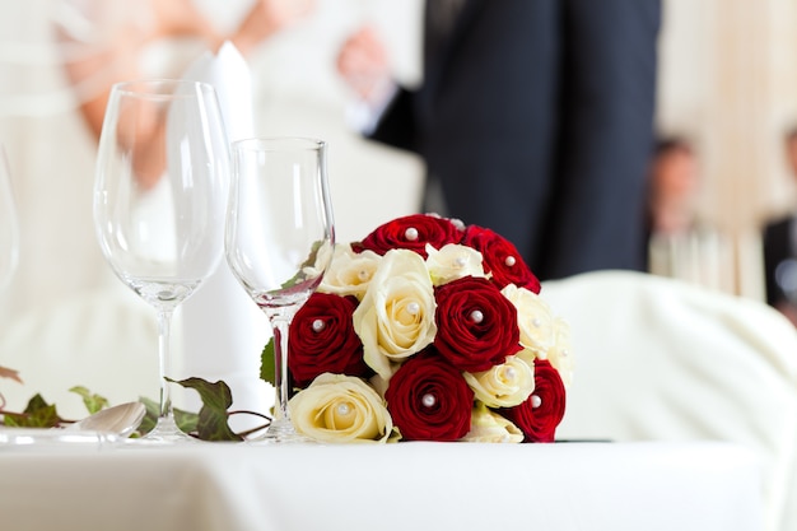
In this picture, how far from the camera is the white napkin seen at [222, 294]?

1.314m

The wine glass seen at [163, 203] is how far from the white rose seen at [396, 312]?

0.156m

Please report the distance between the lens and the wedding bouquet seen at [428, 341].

1.160m

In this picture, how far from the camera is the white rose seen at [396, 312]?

1.162m

